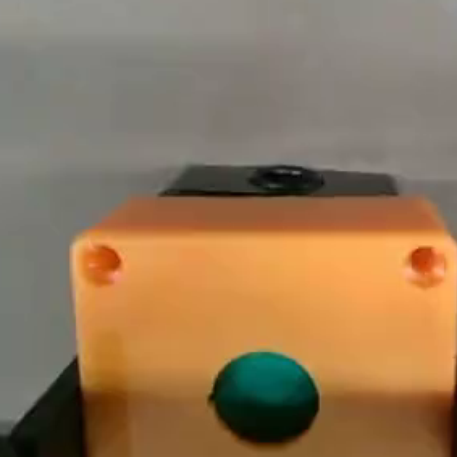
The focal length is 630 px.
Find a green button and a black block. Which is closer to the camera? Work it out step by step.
Green button: at (262, 396), depth ≈ 13.0 cm
Black block: at (278, 181), depth ≈ 18.8 cm
Depths: 13.0 < 18.8
Closer: green button
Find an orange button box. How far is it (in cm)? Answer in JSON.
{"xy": [265, 304], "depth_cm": 12.7}
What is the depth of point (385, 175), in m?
0.20
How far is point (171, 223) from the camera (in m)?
0.13
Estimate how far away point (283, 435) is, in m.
0.13
